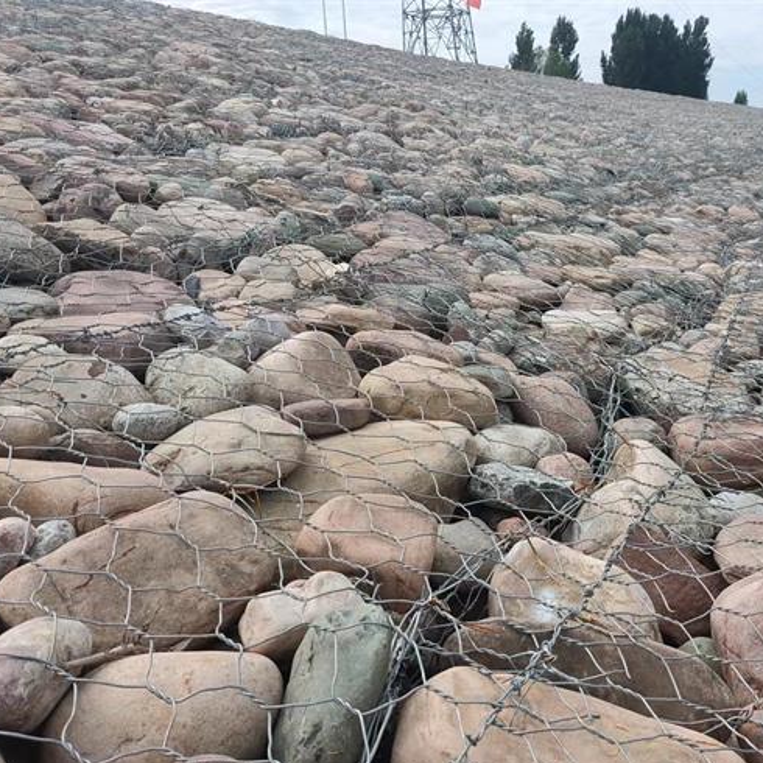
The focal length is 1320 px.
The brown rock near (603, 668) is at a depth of one hundred forty-six centimetres.
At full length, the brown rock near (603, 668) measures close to thirty-two centimetres.
